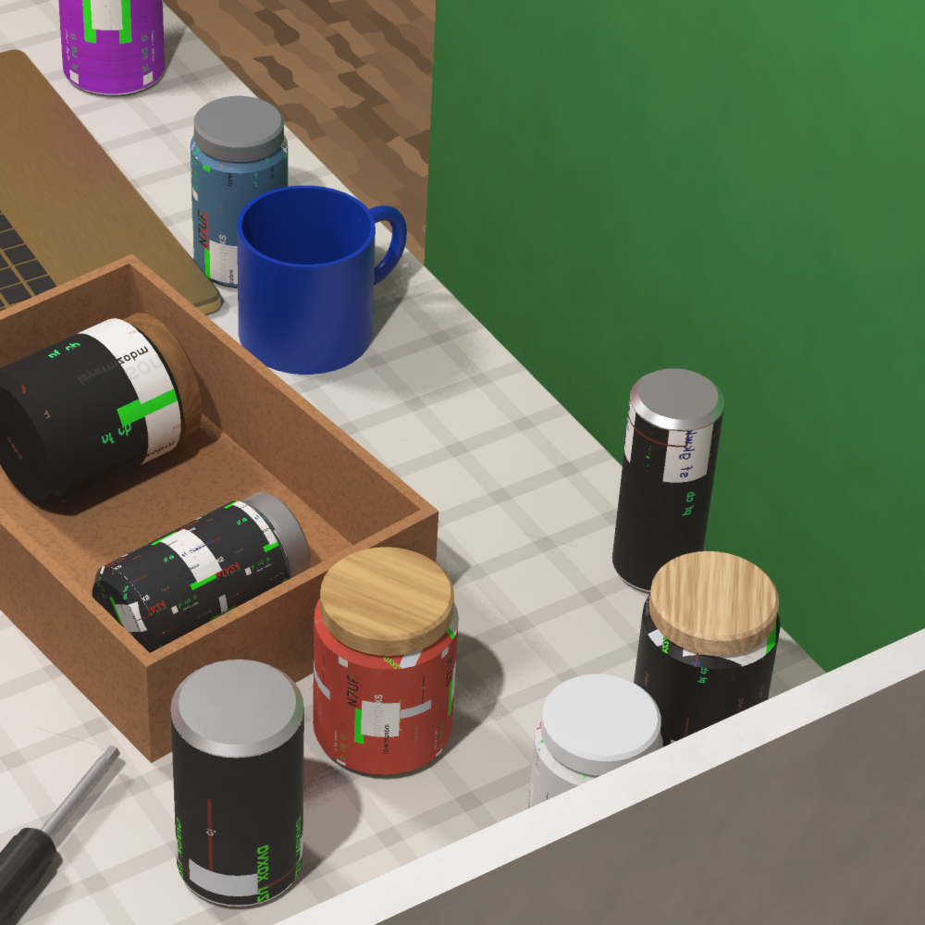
farther from camera: the can located at (238,781) than the point at (735,181)?
nope
Between the point at (197,345) and the can located at (238,781), how far is it?
0.4 m
From the camera, how far is the jar located at (203,570)?
1.5 m
What distance is the point at (383,683) from the camera at?
1.4 m
I'd like the distance from the camera to the point at (368,11).
3.4 m
Distance of the point at (10,640) relative to the point at (368,11)?
2.0 m
